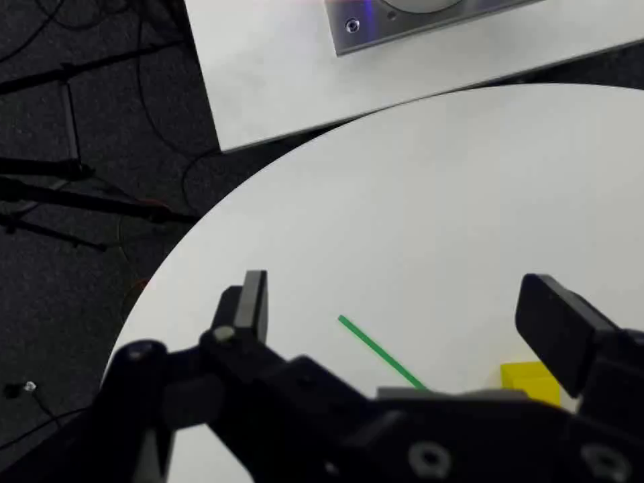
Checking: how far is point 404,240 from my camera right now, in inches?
22.8 in
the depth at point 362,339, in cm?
59.4 cm
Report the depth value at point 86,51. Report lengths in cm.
134.9 cm
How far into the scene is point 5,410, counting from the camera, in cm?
149.1 cm
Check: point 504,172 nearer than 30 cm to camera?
No
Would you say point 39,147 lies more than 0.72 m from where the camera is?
Yes
